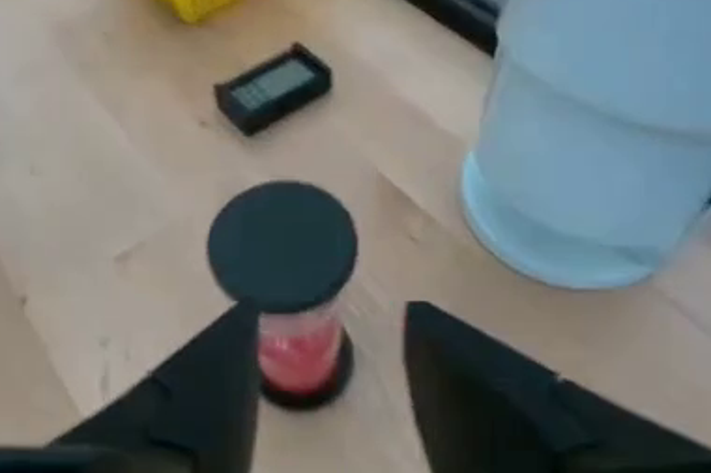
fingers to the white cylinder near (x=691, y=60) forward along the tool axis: 9cm
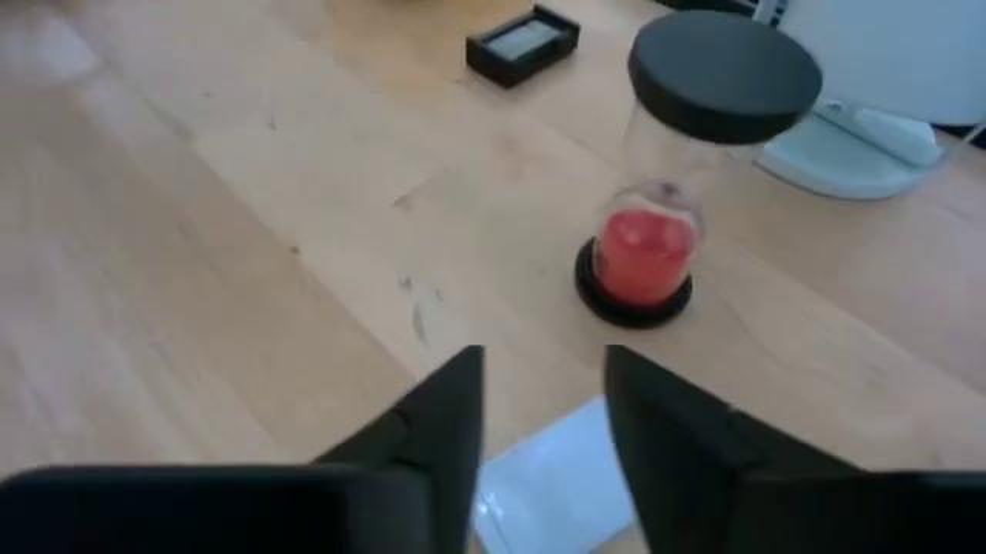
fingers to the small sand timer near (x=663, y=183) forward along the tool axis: 5cm
